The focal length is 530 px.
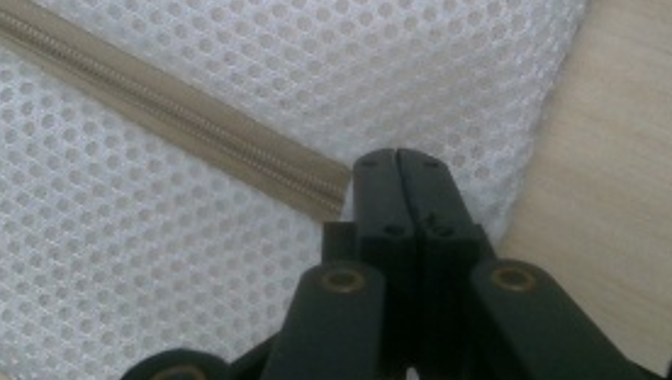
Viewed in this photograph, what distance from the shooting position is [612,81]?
0.380ft

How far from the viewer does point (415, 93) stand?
12.3cm

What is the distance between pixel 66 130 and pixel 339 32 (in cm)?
7.4

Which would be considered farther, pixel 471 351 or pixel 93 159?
pixel 93 159

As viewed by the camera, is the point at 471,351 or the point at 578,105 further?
the point at 578,105

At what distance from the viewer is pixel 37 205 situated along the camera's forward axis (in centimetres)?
13.8

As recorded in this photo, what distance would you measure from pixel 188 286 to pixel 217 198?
0.076 ft

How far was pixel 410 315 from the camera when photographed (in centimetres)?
7.7

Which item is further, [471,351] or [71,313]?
[71,313]

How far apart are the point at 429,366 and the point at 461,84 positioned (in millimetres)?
69

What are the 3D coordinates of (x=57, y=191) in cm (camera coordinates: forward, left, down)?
(13.7, 7.1, 0.0)

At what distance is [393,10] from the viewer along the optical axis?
122mm

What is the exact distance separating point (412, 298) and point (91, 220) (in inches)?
3.74

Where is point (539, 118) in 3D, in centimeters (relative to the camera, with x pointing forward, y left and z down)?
(11.9, -4.7, -1.6)

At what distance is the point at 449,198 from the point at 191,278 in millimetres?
76

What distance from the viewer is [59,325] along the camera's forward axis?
137 mm

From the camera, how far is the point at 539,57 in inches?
4.61

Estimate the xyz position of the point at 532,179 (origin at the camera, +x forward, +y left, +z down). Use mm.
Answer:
(121, -45, -3)

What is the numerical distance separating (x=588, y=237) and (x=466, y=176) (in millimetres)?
31

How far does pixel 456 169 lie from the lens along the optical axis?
11.4cm

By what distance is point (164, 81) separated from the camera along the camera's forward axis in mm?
133
